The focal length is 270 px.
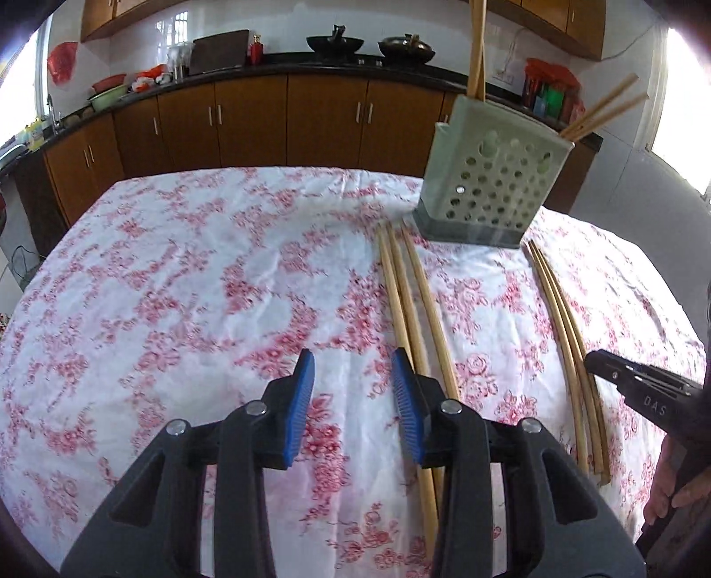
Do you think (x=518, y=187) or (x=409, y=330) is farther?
(x=518, y=187)

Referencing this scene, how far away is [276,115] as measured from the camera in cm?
109.7

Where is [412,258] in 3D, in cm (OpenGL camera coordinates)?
(5.1, 2.8, -23.2)

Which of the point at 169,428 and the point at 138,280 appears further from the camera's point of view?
the point at 138,280

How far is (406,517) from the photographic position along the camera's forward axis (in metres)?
0.100

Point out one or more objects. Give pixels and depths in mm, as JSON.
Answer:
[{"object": "green holder", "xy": [489, 178], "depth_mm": 208}]

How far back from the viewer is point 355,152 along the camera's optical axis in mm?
1275

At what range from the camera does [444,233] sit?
25.6 cm

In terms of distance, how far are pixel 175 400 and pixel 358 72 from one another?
1358 millimetres

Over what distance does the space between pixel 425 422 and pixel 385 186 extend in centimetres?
30.7

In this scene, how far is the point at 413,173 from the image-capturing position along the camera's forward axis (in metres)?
1.366

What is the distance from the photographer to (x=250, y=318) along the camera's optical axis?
17.4 cm

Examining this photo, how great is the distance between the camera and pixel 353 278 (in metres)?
0.211

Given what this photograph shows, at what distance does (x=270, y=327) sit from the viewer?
6.78 inches

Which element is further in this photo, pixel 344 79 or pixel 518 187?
pixel 344 79

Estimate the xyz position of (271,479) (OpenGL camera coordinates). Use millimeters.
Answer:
(-41, -95, -109)

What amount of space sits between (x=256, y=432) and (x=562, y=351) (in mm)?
234

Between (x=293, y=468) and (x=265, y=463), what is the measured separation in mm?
67
